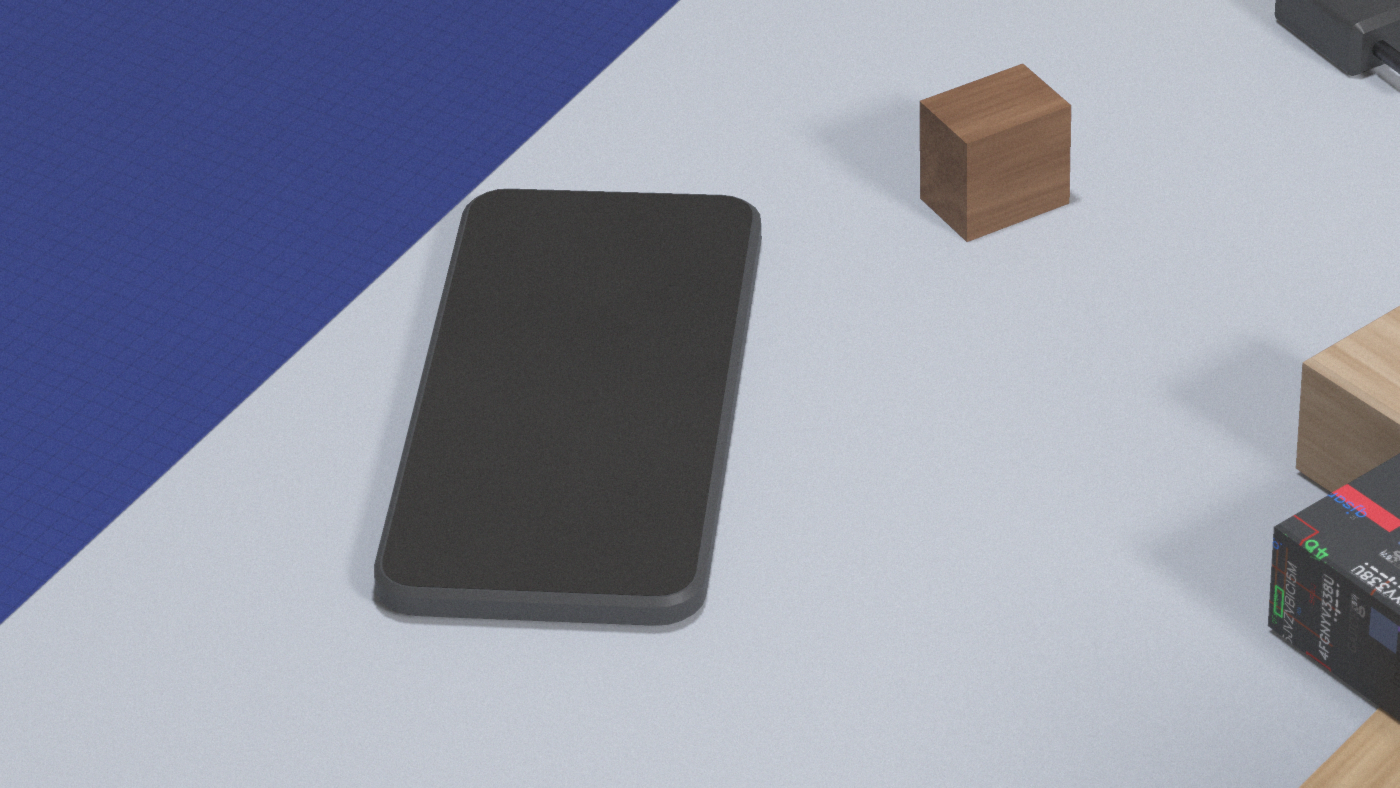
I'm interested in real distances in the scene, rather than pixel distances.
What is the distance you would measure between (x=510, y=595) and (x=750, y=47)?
0.225 meters

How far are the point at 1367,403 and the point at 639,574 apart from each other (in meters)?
0.160

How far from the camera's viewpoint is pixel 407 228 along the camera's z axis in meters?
2.428

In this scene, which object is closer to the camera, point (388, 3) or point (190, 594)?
point (190, 594)

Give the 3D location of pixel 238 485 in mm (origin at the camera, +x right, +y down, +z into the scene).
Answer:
(-104, 21, 941)

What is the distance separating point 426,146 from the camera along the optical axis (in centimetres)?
249.2

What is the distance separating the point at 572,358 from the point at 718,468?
52 millimetres

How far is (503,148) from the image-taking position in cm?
248.7

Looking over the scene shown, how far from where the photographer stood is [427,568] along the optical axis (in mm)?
903

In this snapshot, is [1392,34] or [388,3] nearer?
[1392,34]

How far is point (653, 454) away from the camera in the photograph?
93.1cm

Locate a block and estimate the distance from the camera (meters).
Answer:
(995, 152), 0.990 meters

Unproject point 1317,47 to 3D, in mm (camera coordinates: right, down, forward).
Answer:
(156, -87, 1056)

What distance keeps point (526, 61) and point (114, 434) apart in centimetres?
41.1

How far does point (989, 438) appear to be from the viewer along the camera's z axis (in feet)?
3.095

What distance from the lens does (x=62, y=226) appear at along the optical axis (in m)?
2.443

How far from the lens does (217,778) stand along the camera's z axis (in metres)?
0.866

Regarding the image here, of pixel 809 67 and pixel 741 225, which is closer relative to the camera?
pixel 741 225
